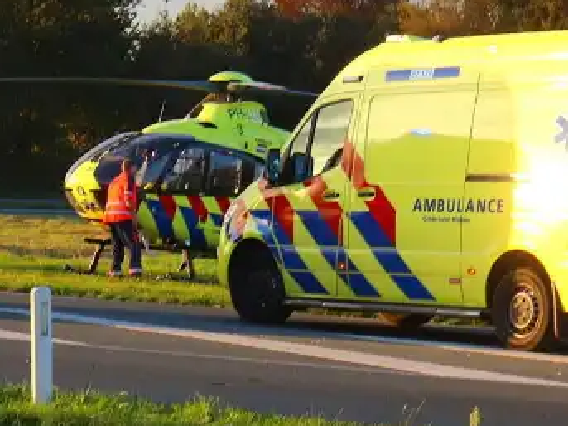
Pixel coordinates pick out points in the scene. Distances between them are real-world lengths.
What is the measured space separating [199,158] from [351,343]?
12.8 meters

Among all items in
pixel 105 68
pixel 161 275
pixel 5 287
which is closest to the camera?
pixel 5 287

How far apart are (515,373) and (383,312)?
345 cm

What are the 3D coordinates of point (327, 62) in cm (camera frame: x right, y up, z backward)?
(157, 558, -6883)

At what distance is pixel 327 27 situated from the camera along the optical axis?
69.6m

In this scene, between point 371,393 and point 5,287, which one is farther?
point 5,287

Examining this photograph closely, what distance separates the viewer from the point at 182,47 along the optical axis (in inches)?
2658

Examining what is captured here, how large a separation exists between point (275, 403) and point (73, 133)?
53064mm

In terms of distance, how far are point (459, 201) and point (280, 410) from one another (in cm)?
561

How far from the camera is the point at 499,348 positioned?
15398 millimetres

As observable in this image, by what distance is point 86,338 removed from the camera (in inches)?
573

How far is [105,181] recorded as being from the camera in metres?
29.0

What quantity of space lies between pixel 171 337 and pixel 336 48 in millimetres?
54643

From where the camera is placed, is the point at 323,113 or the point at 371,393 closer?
the point at 371,393

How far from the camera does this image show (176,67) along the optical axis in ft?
218

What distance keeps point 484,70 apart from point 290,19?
55.8 meters

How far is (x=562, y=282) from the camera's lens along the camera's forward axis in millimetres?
15010

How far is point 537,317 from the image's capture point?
15333 millimetres

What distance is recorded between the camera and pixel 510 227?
15.4 metres

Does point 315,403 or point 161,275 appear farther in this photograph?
point 161,275

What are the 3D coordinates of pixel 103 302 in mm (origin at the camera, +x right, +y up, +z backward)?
(-1886, -936, -19236)

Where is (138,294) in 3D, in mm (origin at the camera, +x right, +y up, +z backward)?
(-1632, -910, -20641)

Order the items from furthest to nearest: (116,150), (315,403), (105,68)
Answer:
(105,68) > (116,150) > (315,403)
